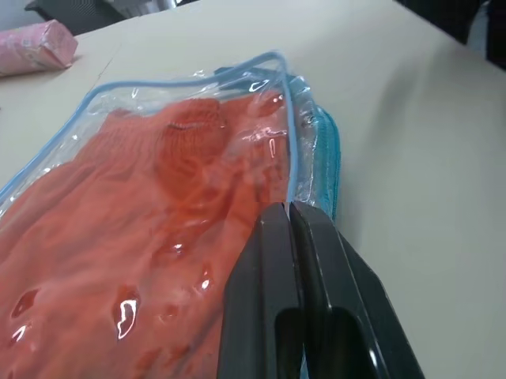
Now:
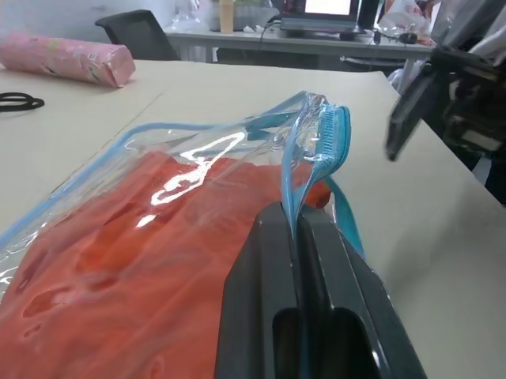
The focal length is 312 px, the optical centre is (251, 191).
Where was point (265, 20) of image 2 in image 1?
out of view
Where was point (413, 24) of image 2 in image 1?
out of view
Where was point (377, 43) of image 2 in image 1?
out of view
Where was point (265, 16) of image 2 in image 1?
out of view
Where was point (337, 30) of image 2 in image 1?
out of view
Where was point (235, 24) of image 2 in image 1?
out of view
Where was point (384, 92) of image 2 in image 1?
out of view
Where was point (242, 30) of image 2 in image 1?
out of view
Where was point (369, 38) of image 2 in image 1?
out of view
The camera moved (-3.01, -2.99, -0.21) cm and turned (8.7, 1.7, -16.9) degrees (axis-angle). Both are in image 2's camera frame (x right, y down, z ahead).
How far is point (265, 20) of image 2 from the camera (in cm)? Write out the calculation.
Match in image 1: out of view, so can't triangulate
Depth by eye ≈ 123.9 cm
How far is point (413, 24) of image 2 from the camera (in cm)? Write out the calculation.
Match in image 1: out of view, so can't triangulate
Depth by eye ≈ 116.3 cm
